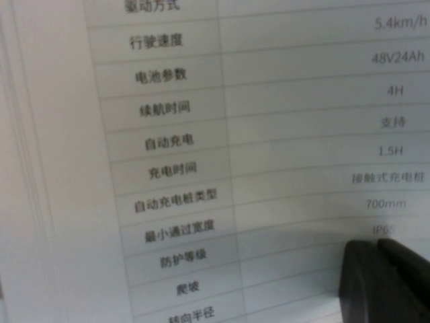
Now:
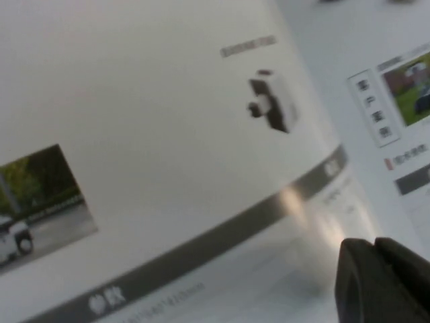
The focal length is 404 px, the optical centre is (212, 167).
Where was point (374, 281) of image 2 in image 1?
on the gripper
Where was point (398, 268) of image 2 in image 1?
on the gripper
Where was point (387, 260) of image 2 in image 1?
on the gripper
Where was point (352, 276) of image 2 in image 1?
on the gripper
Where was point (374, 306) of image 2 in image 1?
on the gripper
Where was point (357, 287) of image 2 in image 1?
on the gripper
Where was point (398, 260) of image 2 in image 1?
on the gripper
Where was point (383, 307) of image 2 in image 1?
on the gripper
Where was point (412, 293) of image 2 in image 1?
on the gripper
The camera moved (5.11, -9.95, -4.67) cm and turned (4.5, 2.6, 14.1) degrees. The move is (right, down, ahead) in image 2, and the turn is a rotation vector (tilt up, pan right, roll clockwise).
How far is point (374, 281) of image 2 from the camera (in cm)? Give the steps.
Same point in image 1: it moves with the camera, so can't triangulate
Depth: about 8.7 cm
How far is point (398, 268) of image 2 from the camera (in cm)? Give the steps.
Same point in image 1: it moves with the camera, so can't triangulate
Depth: about 9.6 cm
